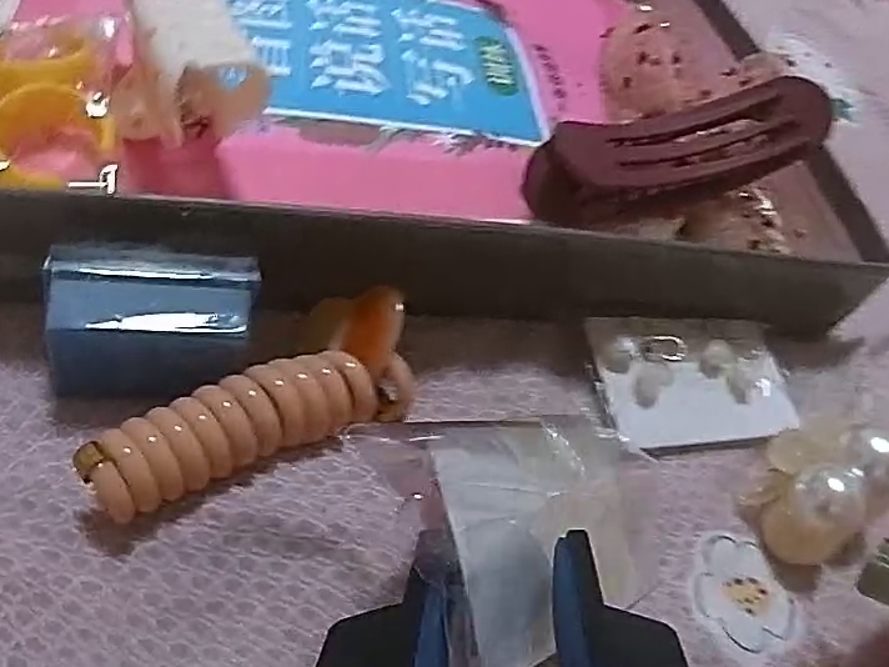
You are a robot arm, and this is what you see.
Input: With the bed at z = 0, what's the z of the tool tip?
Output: about 2.3 cm
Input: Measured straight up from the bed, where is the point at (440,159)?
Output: about 0.0 cm
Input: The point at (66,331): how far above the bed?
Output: about 2.1 cm
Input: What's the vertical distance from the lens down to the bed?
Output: about 14.1 cm
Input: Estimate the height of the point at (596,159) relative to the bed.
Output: about 2.0 cm
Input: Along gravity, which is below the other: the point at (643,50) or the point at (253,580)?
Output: the point at (253,580)
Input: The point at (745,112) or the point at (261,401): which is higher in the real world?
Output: the point at (745,112)
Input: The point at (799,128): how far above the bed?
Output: about 4.3 cm
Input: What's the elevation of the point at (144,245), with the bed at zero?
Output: about 2.4 cm
